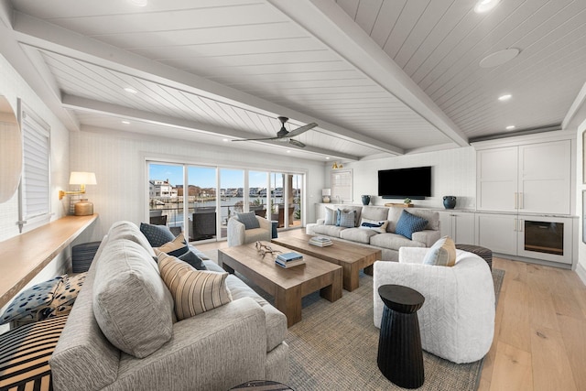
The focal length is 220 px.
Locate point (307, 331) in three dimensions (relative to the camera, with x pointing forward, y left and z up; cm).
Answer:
(204, -13, -123)

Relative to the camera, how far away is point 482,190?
15.1ft

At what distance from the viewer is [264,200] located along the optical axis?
6.54 m

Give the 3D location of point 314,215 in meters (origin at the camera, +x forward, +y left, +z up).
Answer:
(7.78, -0.75, -0.70)

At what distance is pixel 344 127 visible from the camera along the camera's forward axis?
13.3 feet

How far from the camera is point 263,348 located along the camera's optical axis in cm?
124

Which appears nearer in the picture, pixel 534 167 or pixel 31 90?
pixel 31 90

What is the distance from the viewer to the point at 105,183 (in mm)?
4012

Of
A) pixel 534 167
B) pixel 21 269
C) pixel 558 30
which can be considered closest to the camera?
pixel 21 269

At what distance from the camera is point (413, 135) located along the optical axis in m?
4.48

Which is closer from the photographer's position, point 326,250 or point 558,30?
point 558,30

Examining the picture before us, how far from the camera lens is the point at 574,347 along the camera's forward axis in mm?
1831

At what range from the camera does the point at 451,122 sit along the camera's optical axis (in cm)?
355

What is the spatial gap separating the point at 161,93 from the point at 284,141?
2263 millimetres

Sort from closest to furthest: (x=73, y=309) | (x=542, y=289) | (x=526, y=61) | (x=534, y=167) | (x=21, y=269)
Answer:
(x=73, y=309), (x=21, y=269), (x=526, y=61), (x=542, y=289), (x=534, y=167)

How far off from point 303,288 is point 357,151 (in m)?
4.76

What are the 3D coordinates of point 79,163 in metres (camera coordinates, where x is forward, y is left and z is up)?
(3.79, 3.62, 0.54)

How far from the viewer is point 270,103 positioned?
2834 millimetres

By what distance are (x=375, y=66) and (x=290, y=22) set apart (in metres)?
0.75

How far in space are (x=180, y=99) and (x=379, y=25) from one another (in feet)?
7.50

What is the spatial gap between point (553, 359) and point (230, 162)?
18.4ft

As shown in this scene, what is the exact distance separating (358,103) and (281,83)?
3.66 ft

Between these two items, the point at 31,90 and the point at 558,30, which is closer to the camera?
the point at 558,30
